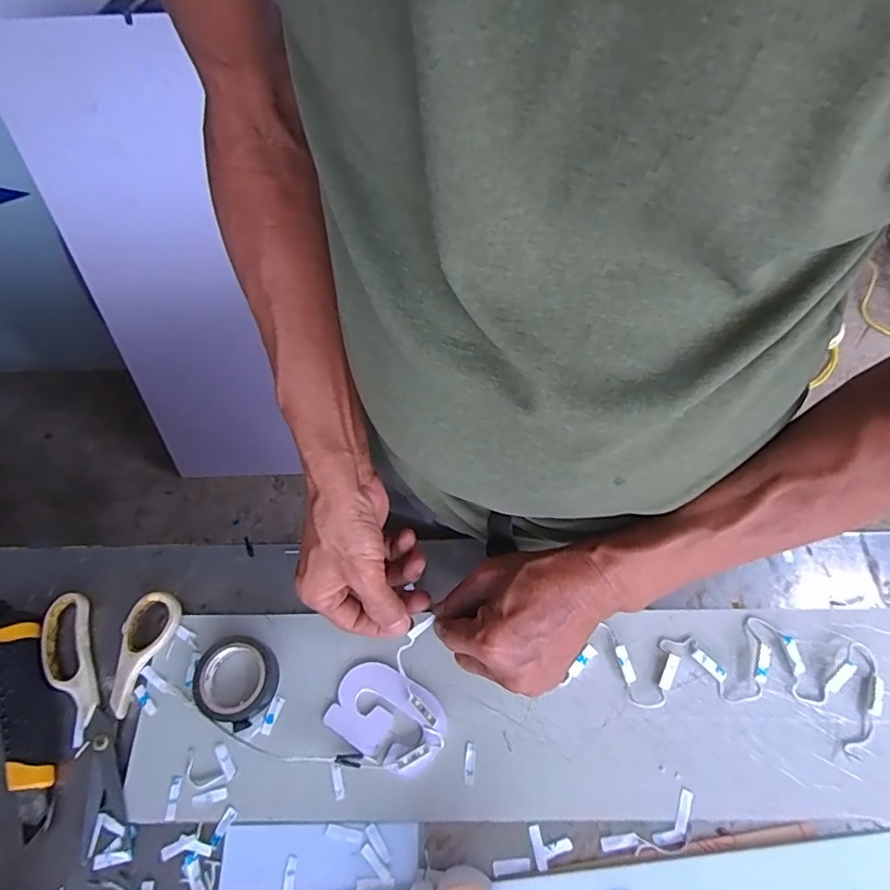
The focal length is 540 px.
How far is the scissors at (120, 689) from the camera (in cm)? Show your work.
Edge pixels: (168, 593), (74, 756)
True size across the view ≈ 14.1 cm
Size in pixels = √((168 - 74)² + (756 - 593)²) = 188 px
Distance from the camera = focal length × true size / size in pixels = 540 × 14.1 / 188 = 40.5 cm
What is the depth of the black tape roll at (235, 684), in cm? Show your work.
Edge pixels: (235, 637), (236, 731)
True size across the view ≈ 7.2 cm
Size in pixels = √((236 - 235)² + (731 - 637)²) = 94 px
Distance from the camera = focal length × true size / size in pixels = 540 × 7.2 / 94 = 41.4 cm
